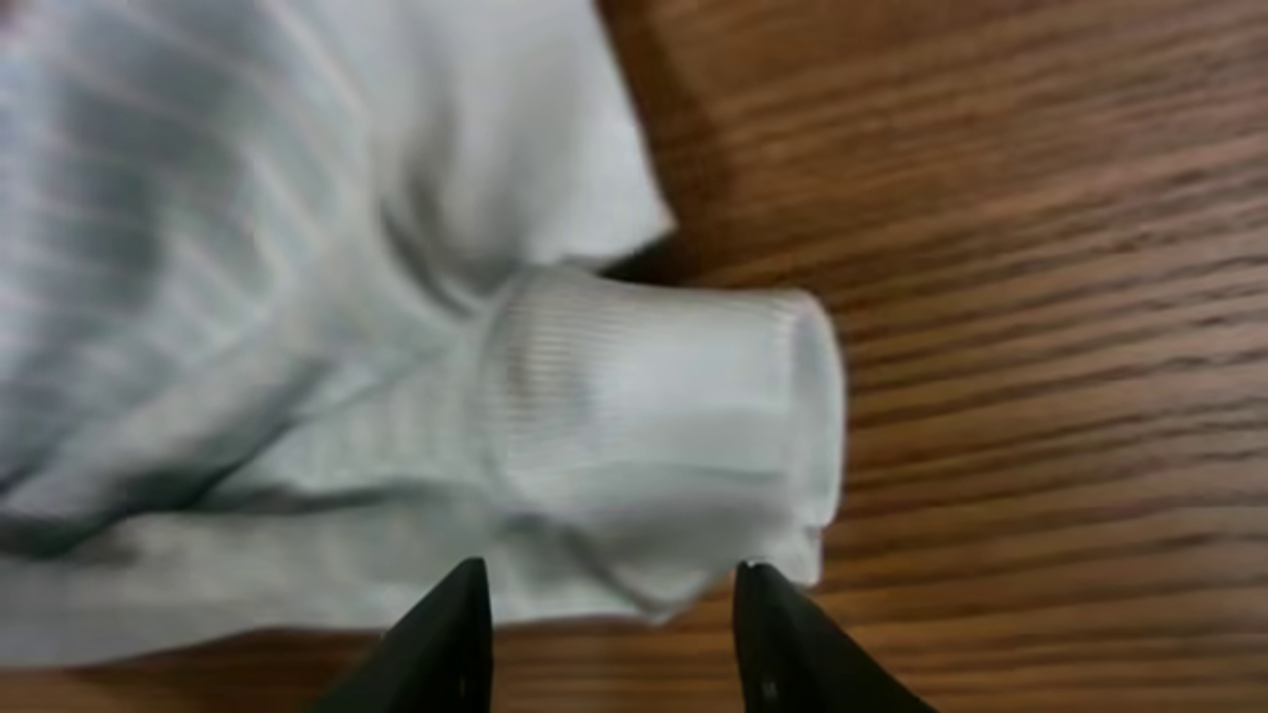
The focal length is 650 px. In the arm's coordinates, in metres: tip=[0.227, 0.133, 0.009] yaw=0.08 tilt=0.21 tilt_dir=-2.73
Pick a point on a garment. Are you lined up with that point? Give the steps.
Garment: pixel (341, 395)
Spot straight below the gripper: (645, 521)
Gap right in the picture ≈ -0.057 m
Gap up in the picture ≈ 0.015 m
Picture right, in the arm's axes = (cos(yaw), sin(yaw)) = (cos(0.08), sin(0.08)) = (0.997, 0.080)
Picture up, in the arm's axes = (-sin(yaw), cos(yaw)) = (-0.080, 0.997)
Move = gap right × picture right + gap up × picture up = -0.057 × (0.997, 0.080) + 0.015 × (-0.080, 0.997) = (-0.058, 0.010) m
New position = tip + move = (0.227, 0.133) + (-0.058, 0.010) = (0.169, 0.143) m
Distance to move = √((-0.058)² + 0.010²) = 0.059 m
Lined up (within 0.02 m)? 0.059 ≥ 0.02, so no
